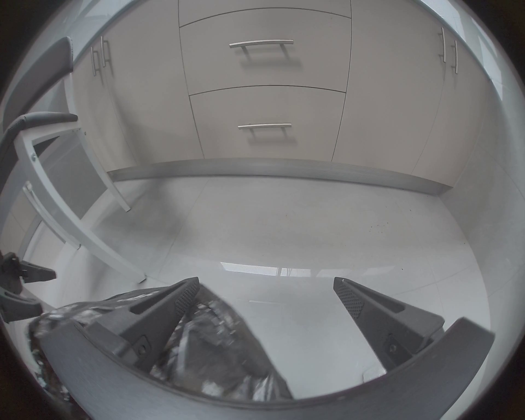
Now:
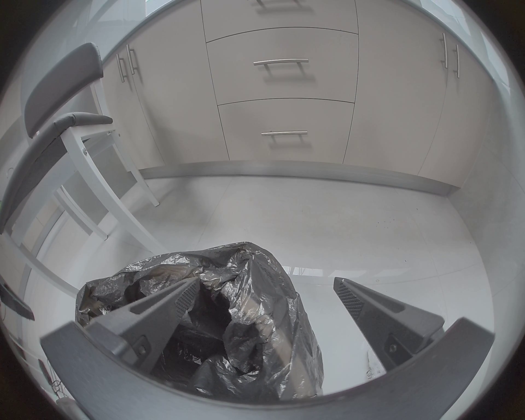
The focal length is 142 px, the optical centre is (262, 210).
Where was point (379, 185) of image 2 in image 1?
[369, 184]
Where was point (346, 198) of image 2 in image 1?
[335, 199]
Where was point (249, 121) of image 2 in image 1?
[225, 113]
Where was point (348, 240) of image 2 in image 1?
[338, 247]
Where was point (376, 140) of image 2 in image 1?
[368, 135]
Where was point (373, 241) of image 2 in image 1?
[366, 248]
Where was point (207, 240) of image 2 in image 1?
[178, 251]
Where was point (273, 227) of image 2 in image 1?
[252, 235]
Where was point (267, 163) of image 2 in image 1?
[246, 161]
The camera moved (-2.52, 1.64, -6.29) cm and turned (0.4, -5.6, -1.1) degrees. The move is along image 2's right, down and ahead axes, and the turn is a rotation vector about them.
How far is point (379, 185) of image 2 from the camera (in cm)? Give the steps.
Match in image 1: (369, 184)
Lens distortion: too large to triangulate
Depth by eye: about 55.5 cm
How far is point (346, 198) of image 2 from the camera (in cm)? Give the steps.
Match in image 1: (335, 199)
Lens distortion: too large to triangulate
Depth by eye: about 51.1 cm
